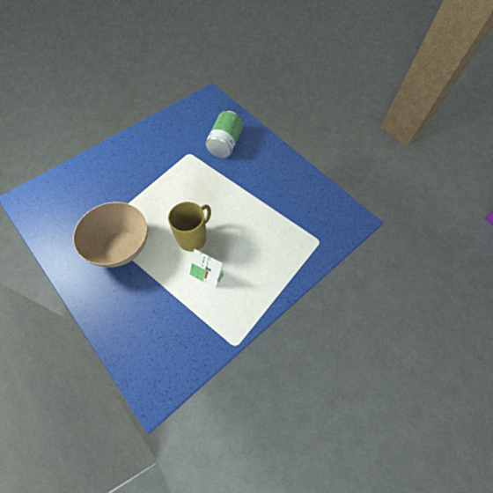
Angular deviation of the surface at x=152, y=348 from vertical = 90°
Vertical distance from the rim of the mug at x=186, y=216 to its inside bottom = 9.4 centimetres
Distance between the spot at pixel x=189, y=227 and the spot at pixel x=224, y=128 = 28.4 centimetres
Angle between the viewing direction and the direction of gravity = 27°
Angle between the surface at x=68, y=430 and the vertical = 0°
